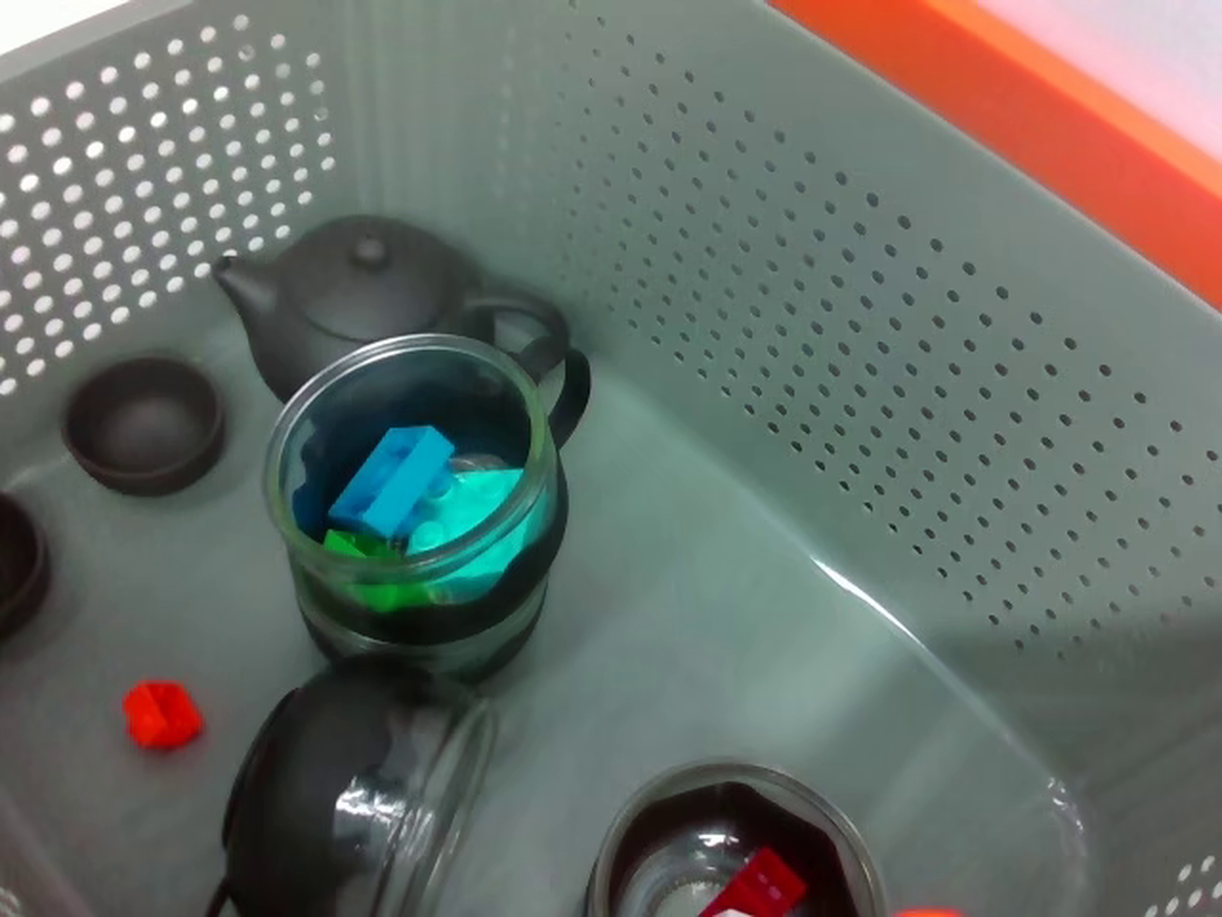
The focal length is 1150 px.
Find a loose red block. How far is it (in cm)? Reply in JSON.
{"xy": [161, 715], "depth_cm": 33.3}
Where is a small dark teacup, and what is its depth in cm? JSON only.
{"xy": [142, 426], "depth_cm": 38.0}
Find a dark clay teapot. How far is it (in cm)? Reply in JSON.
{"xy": [375, 306], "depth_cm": 37.1}
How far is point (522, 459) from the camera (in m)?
0.33
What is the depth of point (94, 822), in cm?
32.5
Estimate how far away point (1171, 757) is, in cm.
32.4
